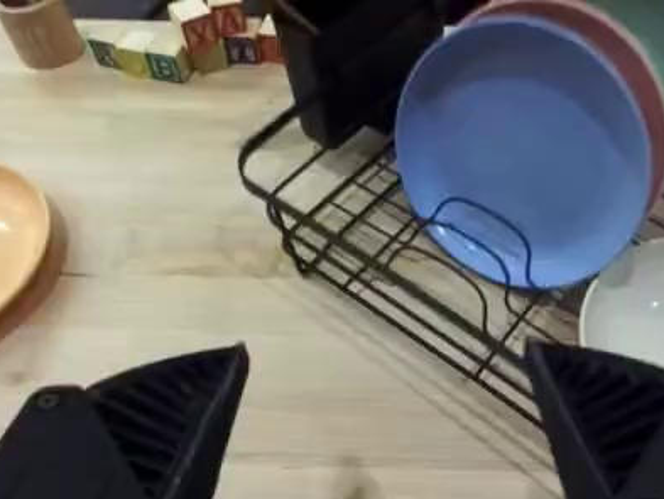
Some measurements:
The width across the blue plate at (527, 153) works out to 17.4 centimetres.
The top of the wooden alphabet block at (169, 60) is 3.0 centimetres above the table.
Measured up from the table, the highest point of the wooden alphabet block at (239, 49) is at 2.4 centimetres.
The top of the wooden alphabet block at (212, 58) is 2.3 centimetres above the table.
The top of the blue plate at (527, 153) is 16.3 centimetres above the table.
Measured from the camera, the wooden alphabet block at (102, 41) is 56.8 centimetres away.
